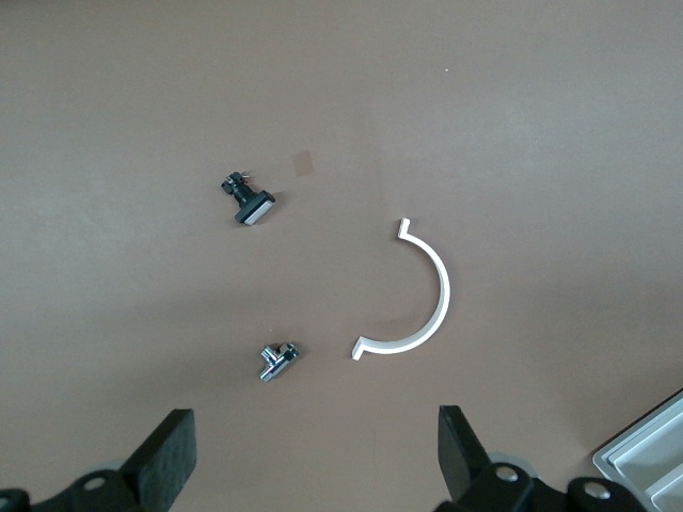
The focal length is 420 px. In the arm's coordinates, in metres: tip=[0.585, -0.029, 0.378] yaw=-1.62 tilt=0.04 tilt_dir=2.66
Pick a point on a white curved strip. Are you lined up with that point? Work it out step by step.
White curved strip: pixel (364, 346)
Going straight down, the gripper lands at: (341, 273)
Error right in the image ≈ 0.029 m
Error up in the image ≈ -0.096 m
Image right, in the arm's axes = (cos(yaw), sin(yaw)) = (cos(-1.62), sin(-1.62)) = (-0.049, -0.999)
Image up, in the arm's axes = (-sin(yaw), cos(yaw)) = (0.999, -0.049)
Move = error right * image right + error up * image up = 0.029 * (-0.049, -0.999) + (-0.096) * (0.999, -0.049) = (-0.097, -0.024) m
Target = tip + move = (0.585, -0.029) + (-0.097, -0.024) = (0.488, -0.053) m
Length of the move = sqrt((-0.097)^2 + (-0.024)^2) = 0.100 m
Lined up (within 0.02 m)? 0.100 >= 0.02, so no
